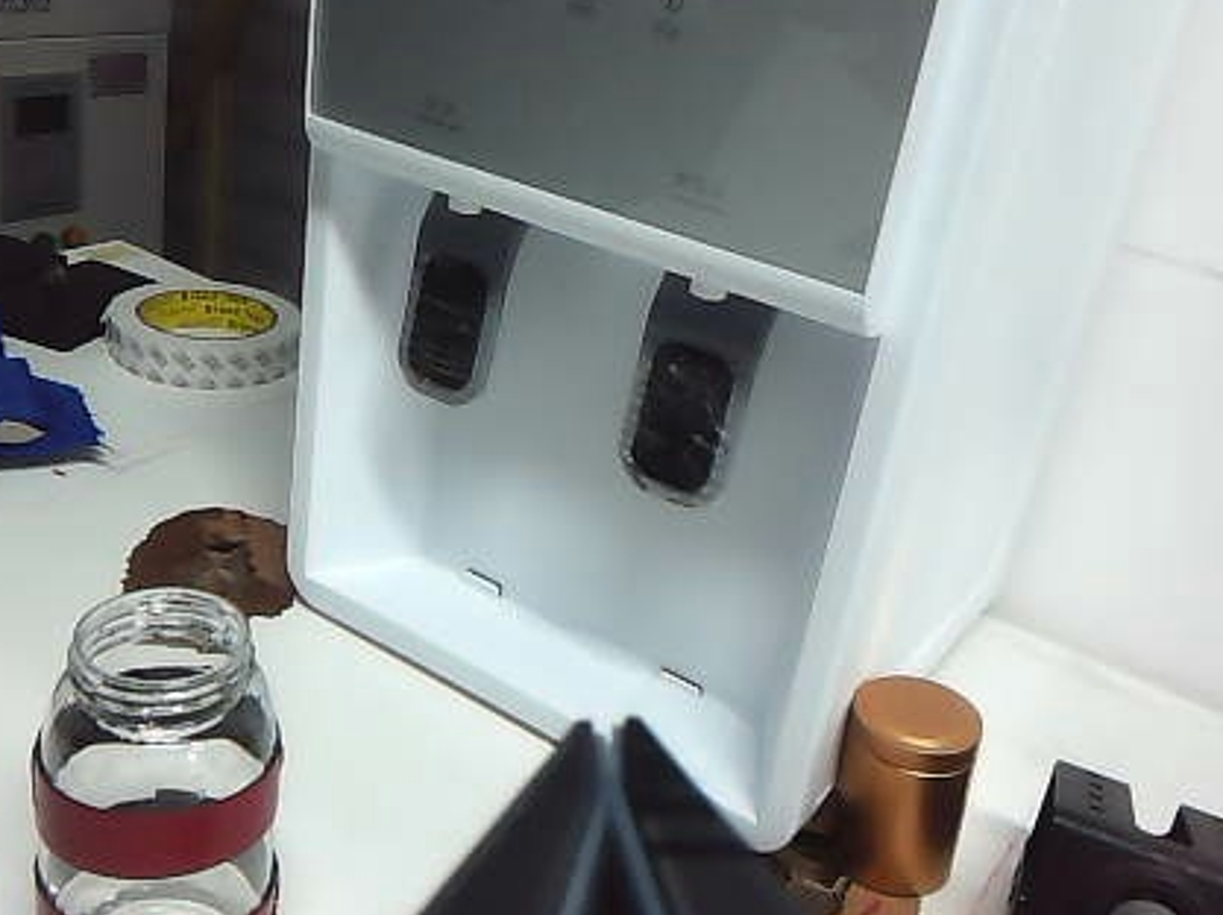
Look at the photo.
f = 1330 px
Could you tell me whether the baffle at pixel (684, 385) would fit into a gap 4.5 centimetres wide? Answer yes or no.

yes

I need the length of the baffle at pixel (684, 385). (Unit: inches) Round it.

Somewhere around 2 inches.

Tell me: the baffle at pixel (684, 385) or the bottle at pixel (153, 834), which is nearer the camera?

The bottle, by the look of it.

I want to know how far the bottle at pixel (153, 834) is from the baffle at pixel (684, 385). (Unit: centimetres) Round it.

Just about 21 centimetres.

